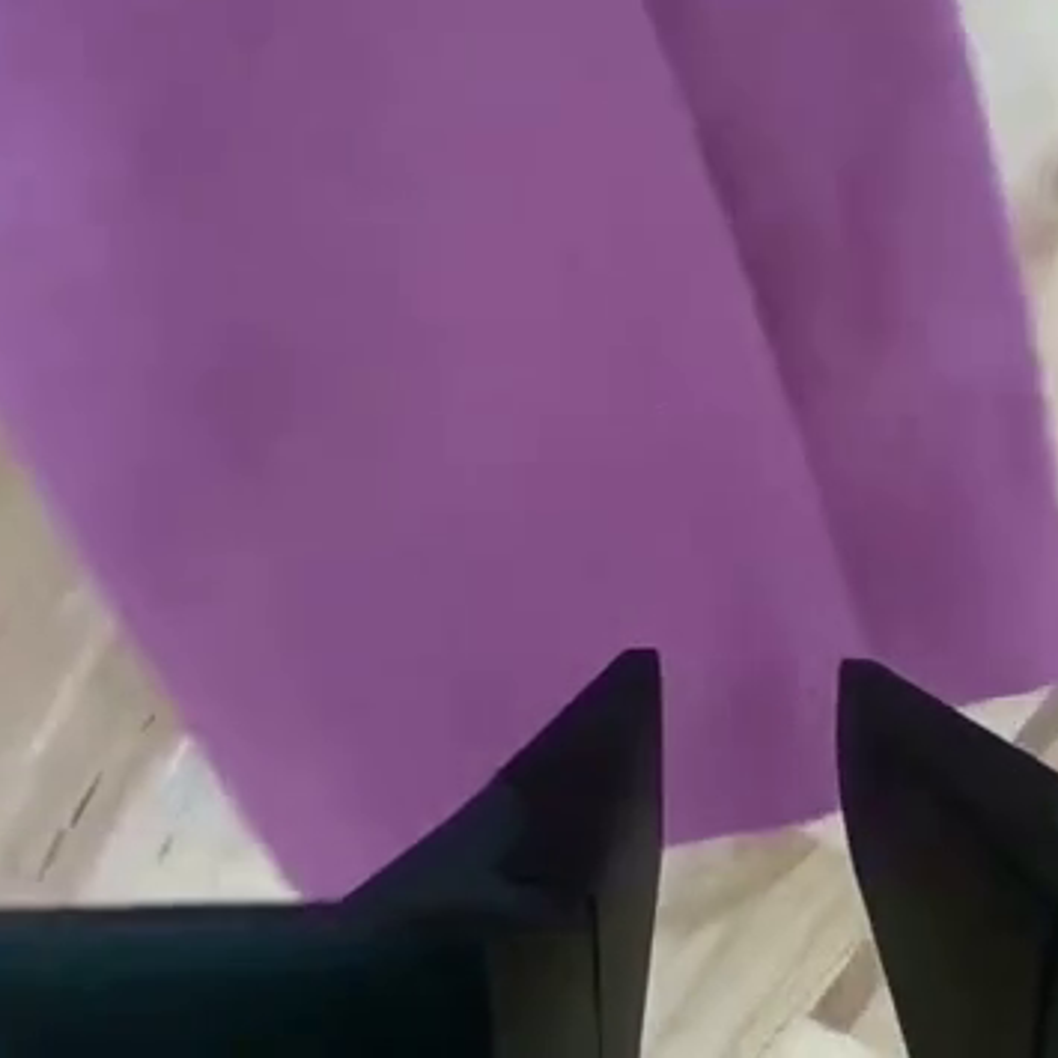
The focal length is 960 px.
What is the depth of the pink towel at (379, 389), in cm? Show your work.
Real size ≈ 14.3 cm
Opposite edges: (13, 445), (1017, 292)
Size in pixels = √((1017 - 13)² + (445 - 292)²) = 1016 px
Depth = focal length × real size / size in pixels = 960 × 14.3 / 1016 = 13.5 cm
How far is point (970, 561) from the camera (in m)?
0.152
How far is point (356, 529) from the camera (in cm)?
13.7
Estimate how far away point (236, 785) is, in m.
0.144
